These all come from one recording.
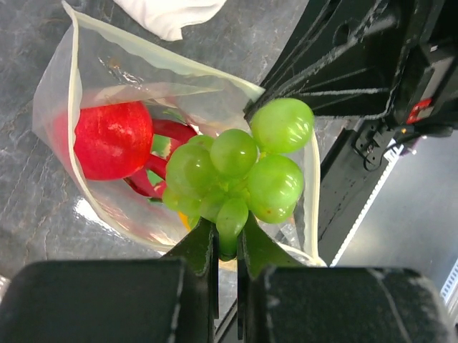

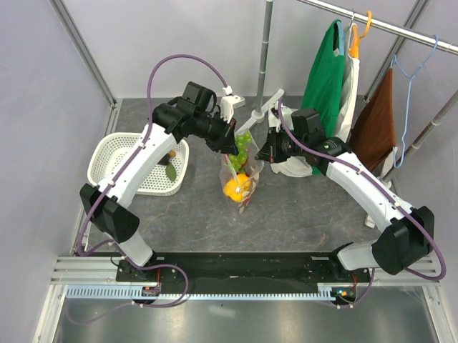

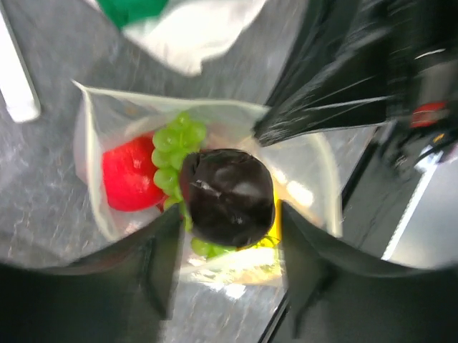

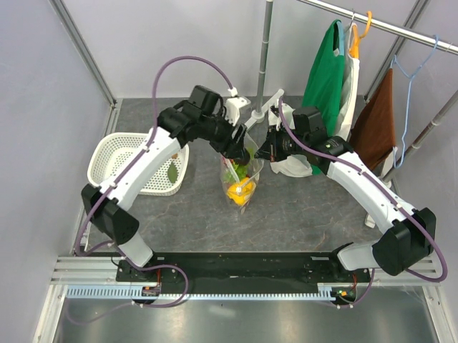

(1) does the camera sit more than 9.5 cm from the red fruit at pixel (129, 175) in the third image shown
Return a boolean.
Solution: true
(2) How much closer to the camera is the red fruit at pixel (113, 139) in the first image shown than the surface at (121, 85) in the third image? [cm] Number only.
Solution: 16
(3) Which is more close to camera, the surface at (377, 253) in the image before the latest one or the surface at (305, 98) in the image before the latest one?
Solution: surface at (305, 98) in the image before the latest one
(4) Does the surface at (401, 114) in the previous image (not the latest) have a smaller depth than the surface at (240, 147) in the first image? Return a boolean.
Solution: false
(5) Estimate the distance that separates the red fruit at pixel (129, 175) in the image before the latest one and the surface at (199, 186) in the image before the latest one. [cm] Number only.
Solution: 11
